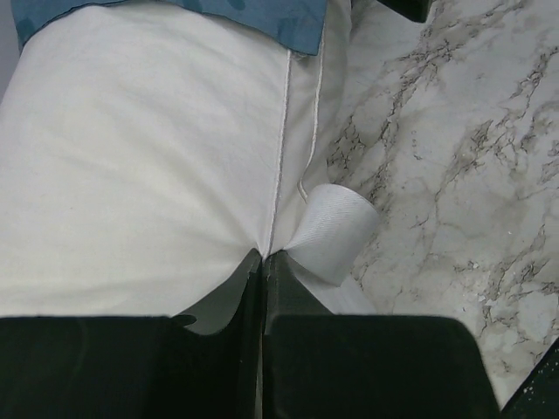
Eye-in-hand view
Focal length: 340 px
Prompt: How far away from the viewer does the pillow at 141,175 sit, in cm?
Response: 16.5

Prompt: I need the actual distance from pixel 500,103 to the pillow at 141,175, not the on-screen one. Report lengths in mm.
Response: 476

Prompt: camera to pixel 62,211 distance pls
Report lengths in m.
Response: 0.174

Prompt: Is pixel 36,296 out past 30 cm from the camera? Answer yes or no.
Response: no

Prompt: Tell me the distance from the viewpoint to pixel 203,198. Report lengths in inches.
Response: 5.9

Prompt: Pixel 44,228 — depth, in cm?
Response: 17.5

